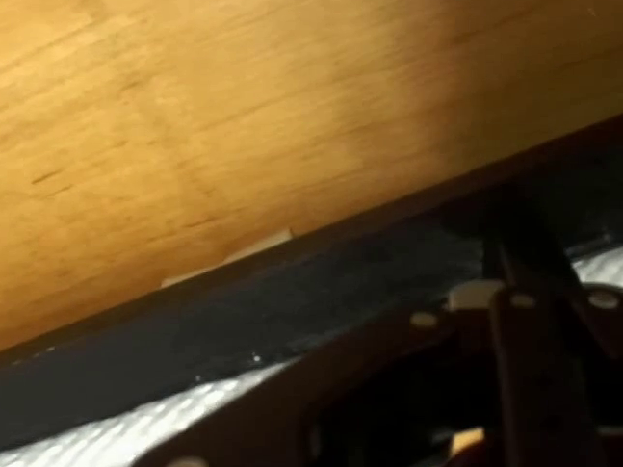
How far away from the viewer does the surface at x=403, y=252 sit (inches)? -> 6.9
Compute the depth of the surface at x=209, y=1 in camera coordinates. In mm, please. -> 212
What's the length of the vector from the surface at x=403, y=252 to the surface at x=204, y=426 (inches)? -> 3.4
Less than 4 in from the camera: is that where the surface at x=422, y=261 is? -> Nope
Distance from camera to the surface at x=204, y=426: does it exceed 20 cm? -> Nope
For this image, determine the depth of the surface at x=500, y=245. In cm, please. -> 15.3
